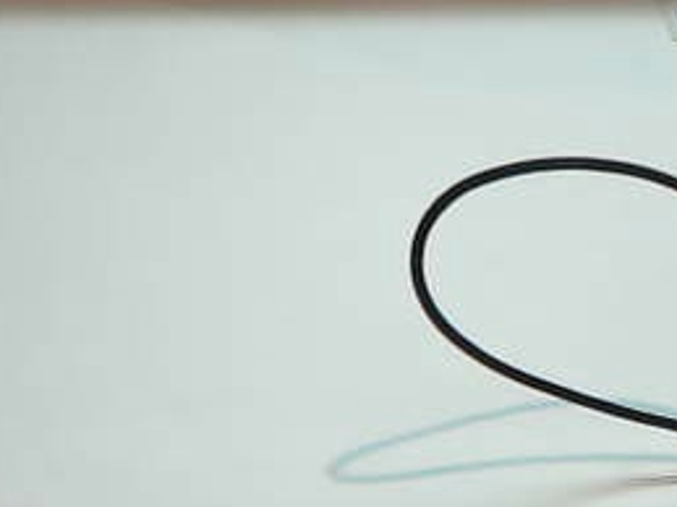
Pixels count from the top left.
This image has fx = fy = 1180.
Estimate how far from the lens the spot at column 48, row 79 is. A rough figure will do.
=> 25 inches.
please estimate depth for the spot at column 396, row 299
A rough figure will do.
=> 17 inches.
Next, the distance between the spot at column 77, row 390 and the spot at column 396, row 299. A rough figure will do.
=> 5 inches.
